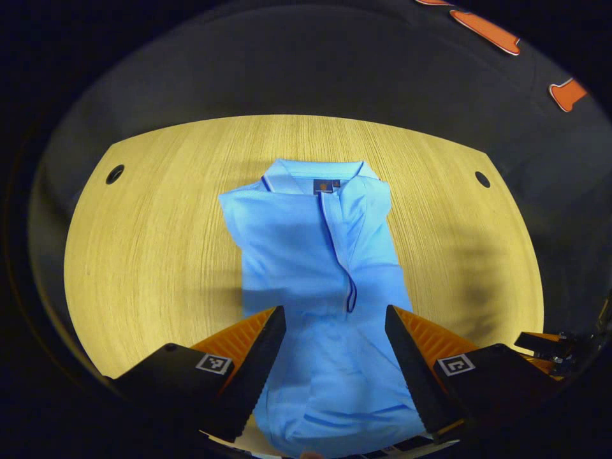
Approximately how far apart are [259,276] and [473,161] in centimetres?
60.9

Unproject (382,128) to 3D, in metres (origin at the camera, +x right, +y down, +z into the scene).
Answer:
(0.169, -0.274, 0.403)

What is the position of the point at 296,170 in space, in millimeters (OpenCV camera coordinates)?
(-17, -102, 299)

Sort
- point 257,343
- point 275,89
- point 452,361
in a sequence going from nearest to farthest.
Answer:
point 452,361 < point 257,343 < point 275,89

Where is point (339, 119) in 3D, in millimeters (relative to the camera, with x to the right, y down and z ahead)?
(66, -286, 400)

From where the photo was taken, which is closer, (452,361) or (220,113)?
(452,361)

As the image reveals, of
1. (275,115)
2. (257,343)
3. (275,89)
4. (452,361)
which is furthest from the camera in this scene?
(275,115)

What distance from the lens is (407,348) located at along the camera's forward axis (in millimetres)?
86

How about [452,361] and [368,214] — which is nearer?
[452,361]

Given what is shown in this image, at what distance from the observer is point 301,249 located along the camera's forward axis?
23.8 centimetres

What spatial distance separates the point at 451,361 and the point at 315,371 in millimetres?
179

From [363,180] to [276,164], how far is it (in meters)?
0.13

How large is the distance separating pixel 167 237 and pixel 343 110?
0.44 metres

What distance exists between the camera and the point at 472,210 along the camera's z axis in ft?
1.03

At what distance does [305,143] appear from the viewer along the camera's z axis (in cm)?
35.3

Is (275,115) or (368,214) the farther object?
(275,115)

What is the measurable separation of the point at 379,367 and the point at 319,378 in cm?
7.4

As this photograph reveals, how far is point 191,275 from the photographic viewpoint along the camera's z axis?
9.14 inches

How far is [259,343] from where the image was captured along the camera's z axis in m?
0.10

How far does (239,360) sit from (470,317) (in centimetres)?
33.6

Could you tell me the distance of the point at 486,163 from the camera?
40.7 centimetres

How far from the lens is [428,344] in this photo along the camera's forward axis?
0.08m

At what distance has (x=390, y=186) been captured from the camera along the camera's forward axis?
319mm
